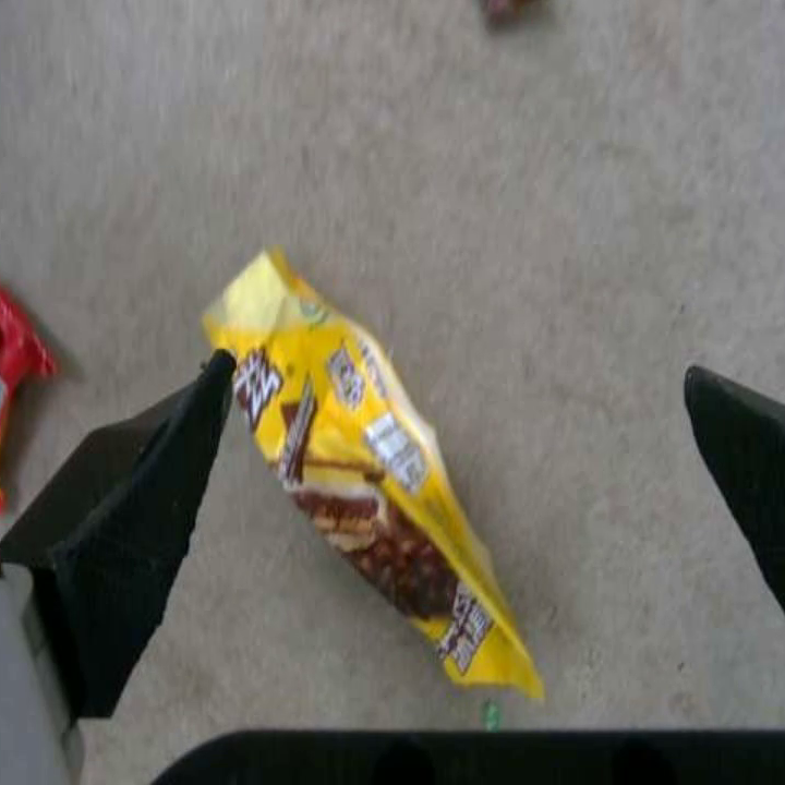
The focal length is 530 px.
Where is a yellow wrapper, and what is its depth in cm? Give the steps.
Position in the image: (365, 480)
Endpoints: (315, 526), (440, 451)
Apparent size = √((440 − 315)² + (526 − 451)²) = 146 px
True size ≈ 6.3 cm
Depth = focal length × true size / apparent size = 530 × 6.3 / 146 = 22.9 cm
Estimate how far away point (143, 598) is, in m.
0.091
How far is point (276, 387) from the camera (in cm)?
22.3
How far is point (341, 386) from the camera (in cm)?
23.7
